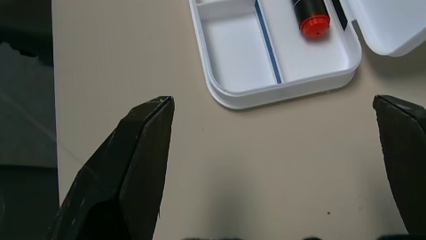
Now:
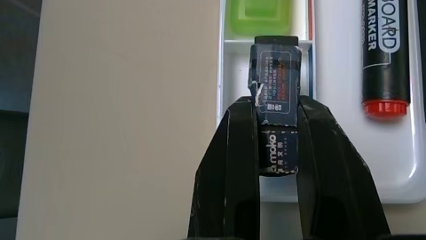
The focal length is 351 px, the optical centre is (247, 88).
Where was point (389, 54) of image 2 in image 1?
out of view
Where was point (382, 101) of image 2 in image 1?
[311, 18]
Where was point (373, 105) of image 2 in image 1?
[306, 23]
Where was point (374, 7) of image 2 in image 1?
out of view
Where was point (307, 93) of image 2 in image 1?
[262, 30]
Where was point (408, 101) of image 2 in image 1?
[328, 17]
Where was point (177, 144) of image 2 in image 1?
[178, 84]
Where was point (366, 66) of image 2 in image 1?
[295, 4]
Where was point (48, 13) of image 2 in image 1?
[61, 21]
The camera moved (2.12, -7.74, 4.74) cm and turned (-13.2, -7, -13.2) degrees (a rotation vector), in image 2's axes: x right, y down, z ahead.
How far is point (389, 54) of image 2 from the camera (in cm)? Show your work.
Match in image 1: out of view, so can't triangulate
Estimated depth ≈ 13.7 cm
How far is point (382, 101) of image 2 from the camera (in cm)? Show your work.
Match in image 1: (311, 18)
Lens distortion: small
With the camera's turn undone = (311, 18) rotated by (13.2, 7, 13.2) degrees = (389, -51)
Parallax in y = -51 - 101 = -152 px
Pixels from centre = -51 - 88 = -139 px
Depth = (focal length × move down - pixels from centre × move ahead) / parallax = (351 × (-7.74) - (-139) × 4.74) / (-152) = (-2716.74 - (-658.86)) / (-152) = -2057.88 / (-152) = 13.5 cm
